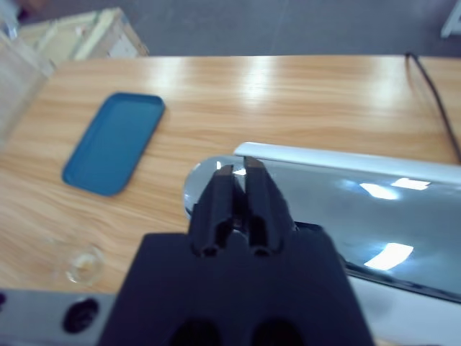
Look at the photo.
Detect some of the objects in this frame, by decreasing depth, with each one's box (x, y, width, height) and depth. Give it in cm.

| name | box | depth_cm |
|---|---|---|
| wooden crate | [19, 8, 129, 58] | 97.9 |
| wooden crate | [0, 32, 54, 116] | 73.4 |
| blue tray | [62, 93, 103, 103] | 46.8 |
| clear glass cup | [0, 225, 104, 66] | 38.8 |

